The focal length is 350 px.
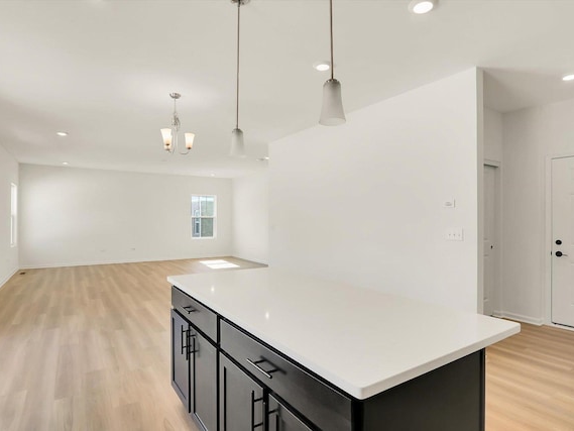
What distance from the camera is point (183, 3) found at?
218 centimetres

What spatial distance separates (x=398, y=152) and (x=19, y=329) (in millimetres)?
4667

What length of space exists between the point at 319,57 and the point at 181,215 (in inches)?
328

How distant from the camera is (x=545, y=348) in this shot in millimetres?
3317

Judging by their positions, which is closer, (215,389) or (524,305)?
(215,389)

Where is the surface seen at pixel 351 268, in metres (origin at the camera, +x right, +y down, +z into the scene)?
(0.82, 0.68, 4.39)

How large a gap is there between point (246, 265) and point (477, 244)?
661 centimetres

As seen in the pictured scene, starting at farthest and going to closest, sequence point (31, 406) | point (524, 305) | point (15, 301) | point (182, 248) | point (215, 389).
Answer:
point (182, 248) → point (15, 301) → point (524, 305) → point (31, 406) → point (215, 389)

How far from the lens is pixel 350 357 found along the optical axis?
1001 millimetres

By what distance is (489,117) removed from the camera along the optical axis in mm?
4219

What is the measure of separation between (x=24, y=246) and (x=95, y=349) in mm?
6782

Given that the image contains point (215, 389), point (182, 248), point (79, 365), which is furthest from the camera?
point (182, 248)

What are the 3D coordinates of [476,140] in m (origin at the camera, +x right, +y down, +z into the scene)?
(1.68, -0.66, 3.07)

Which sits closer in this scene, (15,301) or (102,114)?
(102,114)

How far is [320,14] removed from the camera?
231 centimetres

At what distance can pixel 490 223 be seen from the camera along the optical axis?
4371 millimetres

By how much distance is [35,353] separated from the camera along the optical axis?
3.22m

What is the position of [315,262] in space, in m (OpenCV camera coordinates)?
(0.41, 0.69, 5.07)

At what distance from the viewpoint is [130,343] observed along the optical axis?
11.5 feet

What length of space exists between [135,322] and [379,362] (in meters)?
3.94

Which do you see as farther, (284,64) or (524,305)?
(524,305)

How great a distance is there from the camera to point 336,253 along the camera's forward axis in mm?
4646

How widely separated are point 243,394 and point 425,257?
8.60ft
